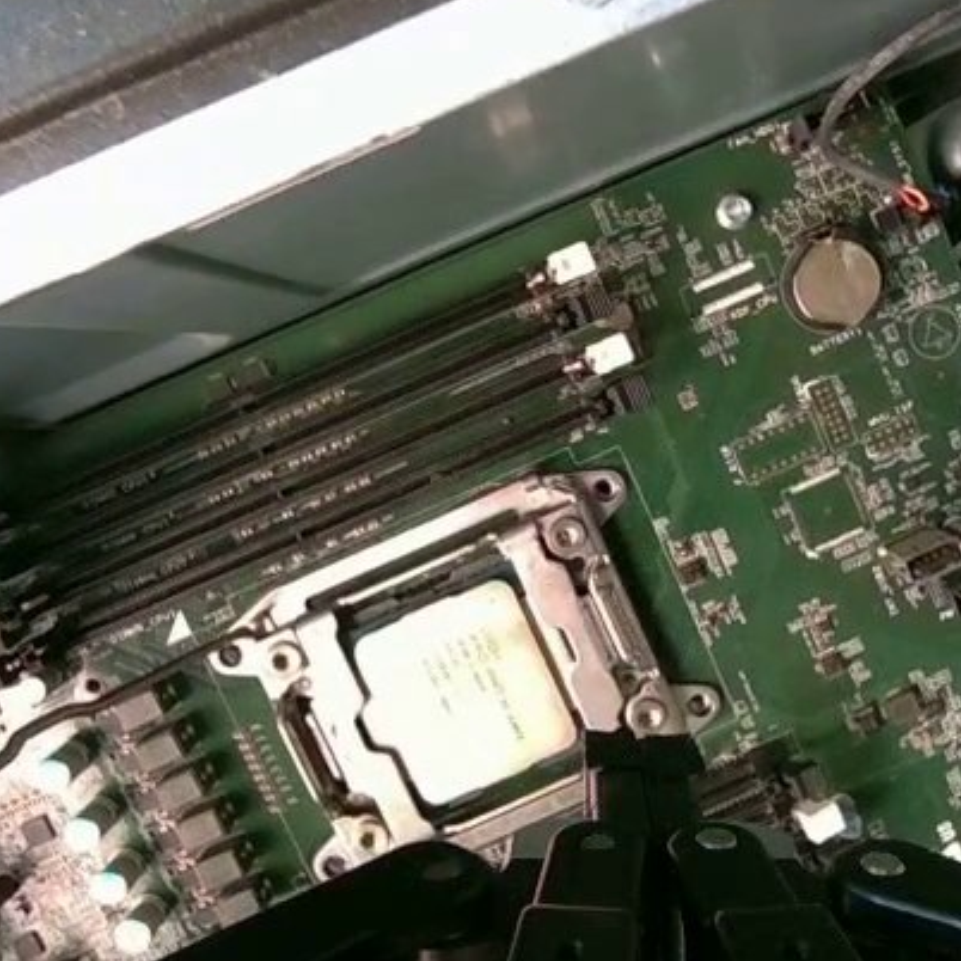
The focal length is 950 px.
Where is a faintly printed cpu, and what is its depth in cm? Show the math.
Position in the image: (453, 687)
Edges: (416, 609), (497, 782)
Apparent span = sqrt((497 - 416)**2 + (782 - 609)**2) = 191 px
Physical span ~ 4.4 cm
Distance from the camera = focal length * physical span / apparent span = 950 * 4.4 / 191 = 21.9 cm
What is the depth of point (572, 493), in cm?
21.3
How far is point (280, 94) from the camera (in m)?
0.07
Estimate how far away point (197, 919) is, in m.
0.22
